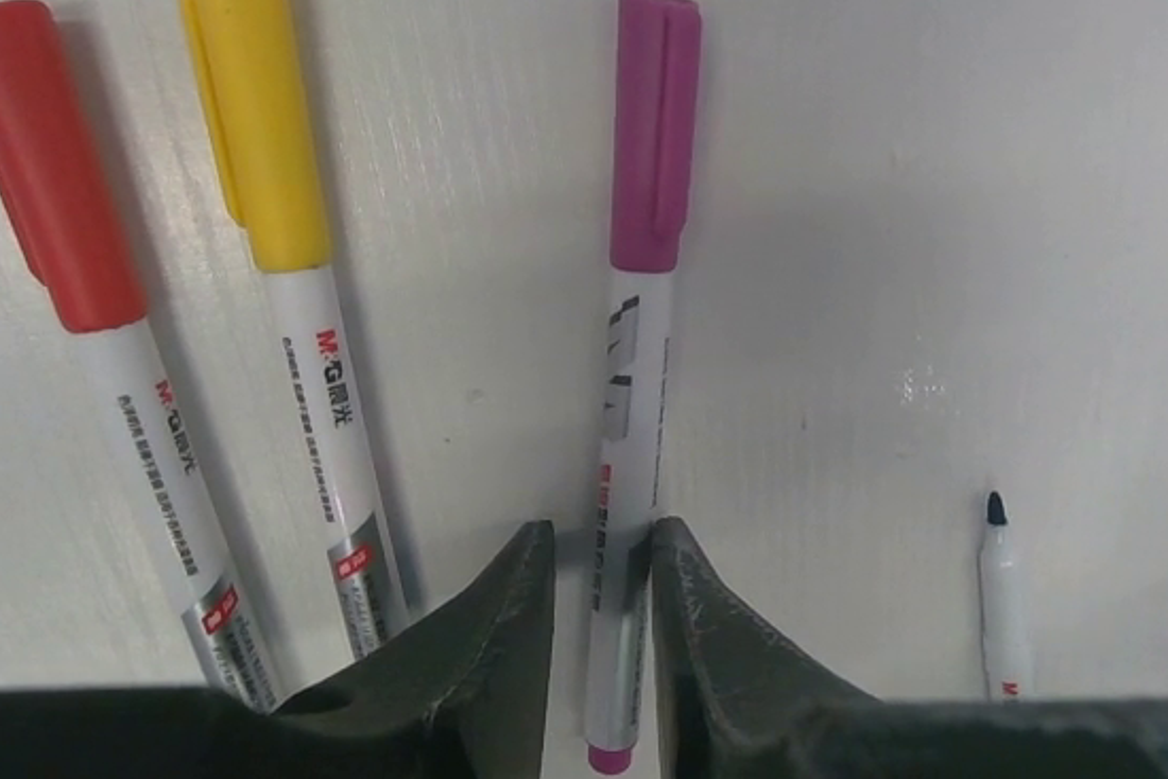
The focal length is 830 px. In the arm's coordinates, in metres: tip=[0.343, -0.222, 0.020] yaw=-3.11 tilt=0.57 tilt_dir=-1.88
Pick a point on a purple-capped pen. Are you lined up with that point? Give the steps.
Purple-capped pen: pixel (661, 26)
Where the gripper would land: (604, 534)
Gap right in the picture ≈ 0.008 m
Gap up in the picture ≈ 0.084 m
Picture right, in the arm's axes = (cos(yaw), sin(yaw)) = (cos(-3.11), sin(-3.11)) = (-1.000, -0.032)
Picture up, in the arm's axes = (-sin(yaw), cos(yaw)) = (0.032, -1.000)
Move = gap right × picture right + gap up × picture up = 0.008 × (-1.000, -0.032) + 0.084 × (0.032, -1.000) = (-0.005, -0.084) m
Goal = tip + move = (0.343, -0.222) + (-0.005, -0.084) = (0.338, -0.306) m
Distance to move = √((-0.005)² + (-0.084)²) = 0.084 m
Lined up (within 0.02 m)? 0.084 ≥ 0.02, so no
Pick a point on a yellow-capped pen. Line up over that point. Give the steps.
Yellow-capped pen: pixel (236, 5)
Where the gripper would land: (604, 534)
Gap right in the picture ≈ -0.049 m
Gap up in the picture ≈ 0.084 m
Picture right, in the arm's axes = (cos(yaw), sin(yaw)) = (cos(-3.11), sin(-3.11)) = (-1.000, -0.032)
Picture up, in the arm's axes = (-sin(yaw), cos(yaw)) = (0.032, -1.000)
Move = gap right × picture right + gap up × picture up = -0.049 × (-1.000, -0.032) + 0.084 × (0.032, -1.000) = (0.052, -0.082) m
Goal = tip + move = (0.343, -0.222) + (0.052, -0.082) = (0.395, -0.304) m
Distance to move = √(0.052² + (-0.082)²) = 0.097 m
Already lined up (within 0.02 m)? 0.097 ≥ 0.02, so no
